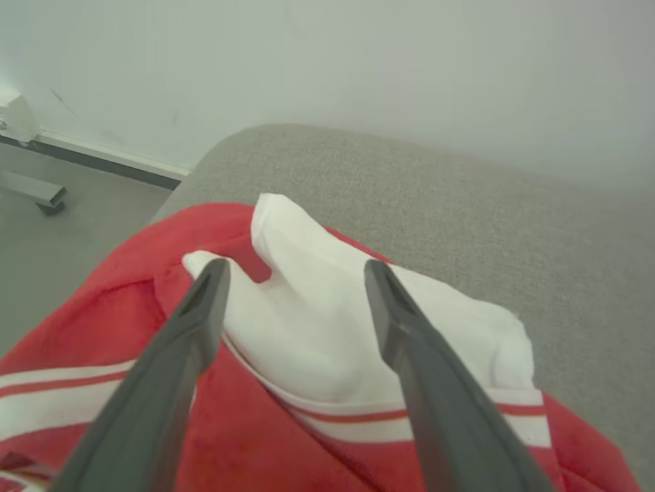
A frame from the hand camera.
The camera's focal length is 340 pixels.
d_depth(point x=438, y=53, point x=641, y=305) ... 6.3 in
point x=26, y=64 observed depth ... 19.7 in
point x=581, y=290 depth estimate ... 8.9 in
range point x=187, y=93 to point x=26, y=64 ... 12.4 in
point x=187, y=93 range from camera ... 18.8 in
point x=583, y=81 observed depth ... 14.7 in
